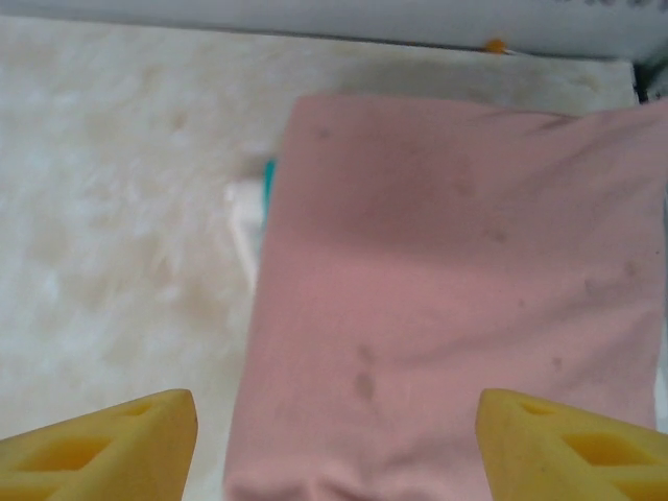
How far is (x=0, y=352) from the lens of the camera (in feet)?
0.865

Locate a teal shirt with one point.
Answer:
(268, 177)

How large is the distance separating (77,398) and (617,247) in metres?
0.328

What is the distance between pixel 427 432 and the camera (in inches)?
7.56

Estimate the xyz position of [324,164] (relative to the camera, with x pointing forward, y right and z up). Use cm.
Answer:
(22.1, -0.5, 4.9)

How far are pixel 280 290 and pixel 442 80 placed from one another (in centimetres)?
23.5

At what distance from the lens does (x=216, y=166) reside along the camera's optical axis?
0.988ft

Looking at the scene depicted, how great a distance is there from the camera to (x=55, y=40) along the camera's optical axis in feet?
1.032

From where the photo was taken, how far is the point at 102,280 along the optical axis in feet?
0.912

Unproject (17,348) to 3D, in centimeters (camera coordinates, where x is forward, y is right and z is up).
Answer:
(26.5, -20.7, -6.1)

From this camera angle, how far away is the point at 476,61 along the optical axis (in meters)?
0.344

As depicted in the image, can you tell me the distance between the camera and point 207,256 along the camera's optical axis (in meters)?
0.286

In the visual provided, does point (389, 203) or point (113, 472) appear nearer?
point (113, 472)

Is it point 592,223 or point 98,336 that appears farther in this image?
point 98,336

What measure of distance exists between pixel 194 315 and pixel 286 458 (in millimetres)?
128

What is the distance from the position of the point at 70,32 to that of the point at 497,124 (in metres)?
0.326

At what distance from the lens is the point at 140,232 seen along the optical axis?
287mm

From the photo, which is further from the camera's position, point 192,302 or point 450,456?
point 192,302

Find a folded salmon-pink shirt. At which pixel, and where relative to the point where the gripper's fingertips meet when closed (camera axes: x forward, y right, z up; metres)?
[449, 282], offset (0.109, 0.056, 0.022)
